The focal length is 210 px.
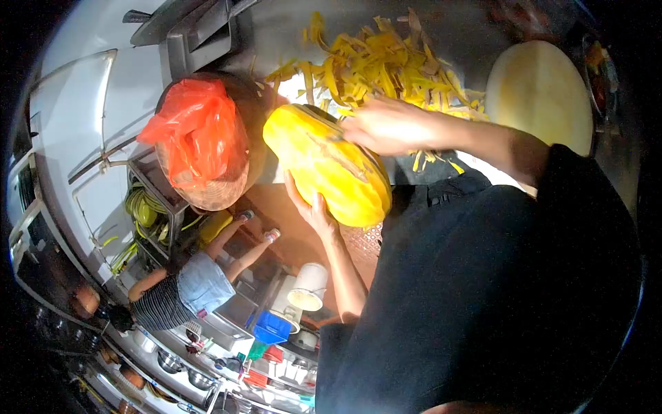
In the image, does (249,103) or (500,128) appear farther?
(249,103)

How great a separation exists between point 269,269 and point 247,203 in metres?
0.686

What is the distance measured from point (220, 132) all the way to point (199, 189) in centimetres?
30.4

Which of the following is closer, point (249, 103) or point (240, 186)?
point (249, 103)

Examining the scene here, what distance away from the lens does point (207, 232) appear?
5.695 ft

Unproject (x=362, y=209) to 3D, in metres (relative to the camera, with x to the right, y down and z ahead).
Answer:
(0.060, 0.006, 0.397)

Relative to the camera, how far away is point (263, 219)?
1889 millimetres

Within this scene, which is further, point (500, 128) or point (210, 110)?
point (210, 110)

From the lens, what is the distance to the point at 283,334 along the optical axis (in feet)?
5.336

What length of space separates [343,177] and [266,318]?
1.769 m

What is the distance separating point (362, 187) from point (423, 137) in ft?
0.556

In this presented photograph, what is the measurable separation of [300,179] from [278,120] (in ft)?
0.426

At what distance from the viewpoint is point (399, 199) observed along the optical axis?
529 mm

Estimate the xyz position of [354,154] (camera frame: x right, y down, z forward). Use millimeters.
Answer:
(44, -94, 376)

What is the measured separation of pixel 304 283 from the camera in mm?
1782

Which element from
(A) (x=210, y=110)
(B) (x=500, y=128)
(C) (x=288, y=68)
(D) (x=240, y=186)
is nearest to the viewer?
(B) (x=500, y=128)

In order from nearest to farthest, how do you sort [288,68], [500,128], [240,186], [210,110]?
[500,128], [210,110], [288,68], [240,186]

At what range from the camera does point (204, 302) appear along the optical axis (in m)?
1.052

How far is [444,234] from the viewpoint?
17.08 inches

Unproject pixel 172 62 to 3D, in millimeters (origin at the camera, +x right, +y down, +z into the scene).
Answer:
(-508, -462, 414)

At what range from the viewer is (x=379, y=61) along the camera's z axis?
36.9 centimetres

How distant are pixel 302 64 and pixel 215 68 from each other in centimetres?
24.2

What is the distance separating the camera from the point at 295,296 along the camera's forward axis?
6.336 ft
